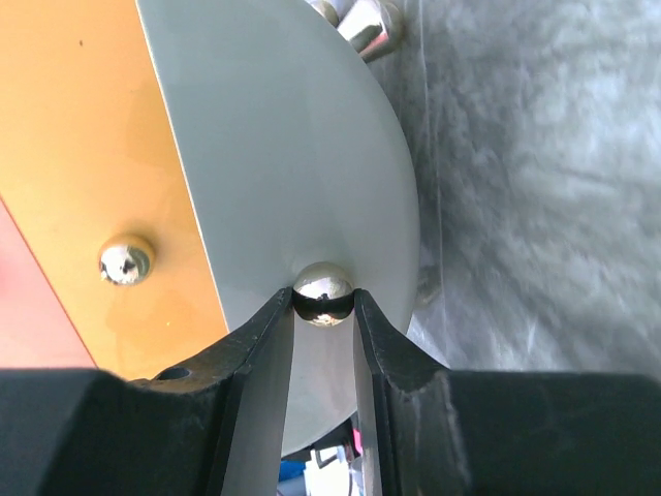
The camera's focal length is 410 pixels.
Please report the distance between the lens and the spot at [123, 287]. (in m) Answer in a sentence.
From the lens, the spot at [123, 287] is about 0.191 metres away.
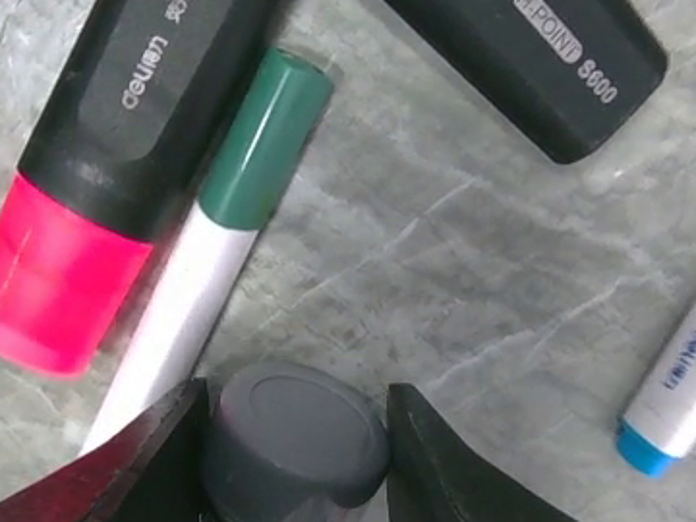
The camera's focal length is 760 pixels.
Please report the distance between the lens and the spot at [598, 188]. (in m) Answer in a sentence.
From the lens, the spot at [598, 188] is about 0.137 metres away.
